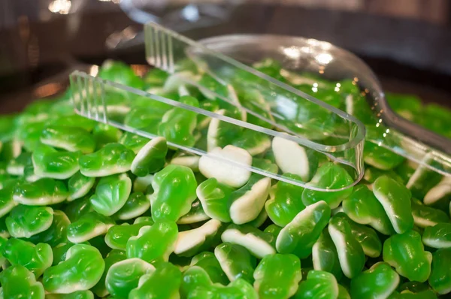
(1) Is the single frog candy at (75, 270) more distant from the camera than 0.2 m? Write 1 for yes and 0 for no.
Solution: 1
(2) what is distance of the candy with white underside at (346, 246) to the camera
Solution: That's 0.336 m.
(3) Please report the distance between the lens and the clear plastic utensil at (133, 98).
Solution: Approximately 0.413 m.
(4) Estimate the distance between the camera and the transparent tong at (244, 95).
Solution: Depth: 0.431 m.
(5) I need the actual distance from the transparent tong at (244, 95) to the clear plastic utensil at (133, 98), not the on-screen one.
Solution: Straight line: 0.064 m.
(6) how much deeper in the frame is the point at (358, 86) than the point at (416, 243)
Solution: Approximately 0.116 m.
